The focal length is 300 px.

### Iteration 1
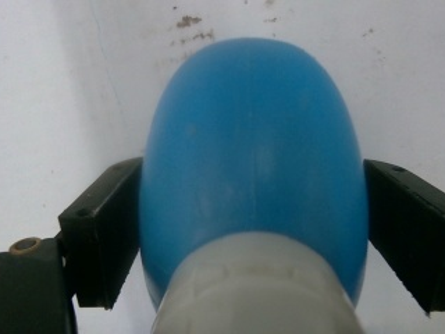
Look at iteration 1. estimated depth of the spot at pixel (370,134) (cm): 21.5
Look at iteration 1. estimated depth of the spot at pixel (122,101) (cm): 21.9

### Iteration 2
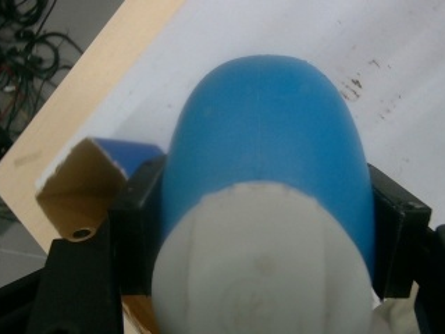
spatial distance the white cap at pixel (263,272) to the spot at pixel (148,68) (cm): 46.2
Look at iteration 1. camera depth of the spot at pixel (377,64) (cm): 20.1
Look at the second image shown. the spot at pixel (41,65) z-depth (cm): 127.4
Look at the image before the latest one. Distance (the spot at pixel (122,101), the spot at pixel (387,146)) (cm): 19.4
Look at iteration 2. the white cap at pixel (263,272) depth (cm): 5.5
